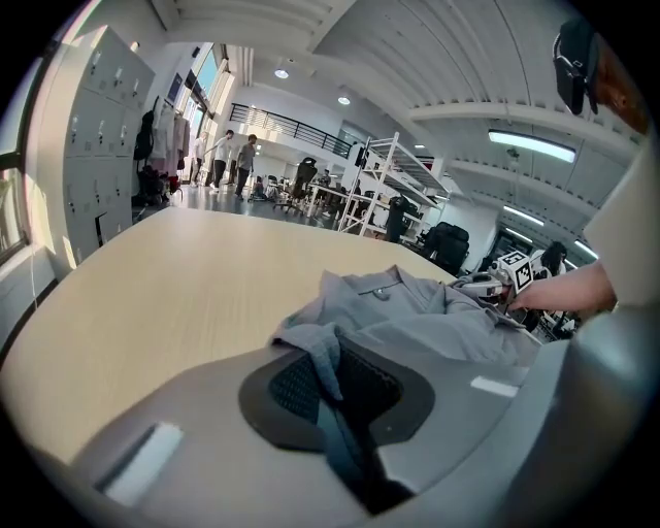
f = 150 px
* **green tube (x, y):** Green tube not visible.
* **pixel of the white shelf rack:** [397, 182]
